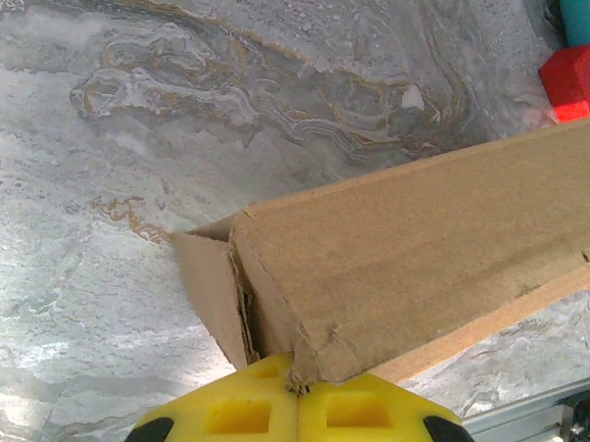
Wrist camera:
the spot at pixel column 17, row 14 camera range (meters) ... 0.195
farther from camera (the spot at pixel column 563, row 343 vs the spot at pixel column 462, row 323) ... spot at pixel column 563, row 343
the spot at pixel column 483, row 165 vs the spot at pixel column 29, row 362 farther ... spot at pixel column 29, row 362
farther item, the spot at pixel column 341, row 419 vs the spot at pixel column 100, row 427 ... spot at pixel column 100, row 427
